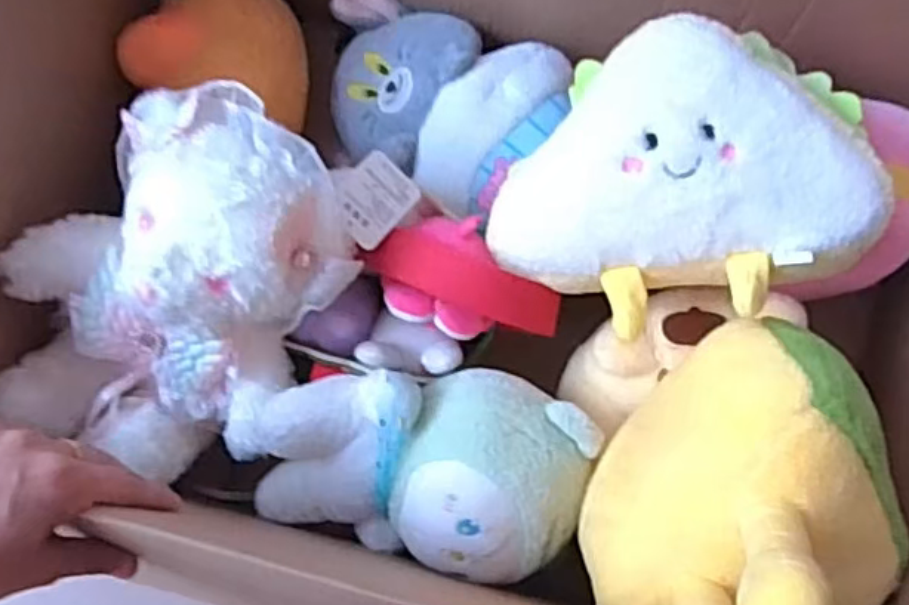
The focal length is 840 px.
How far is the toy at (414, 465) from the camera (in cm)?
54.1
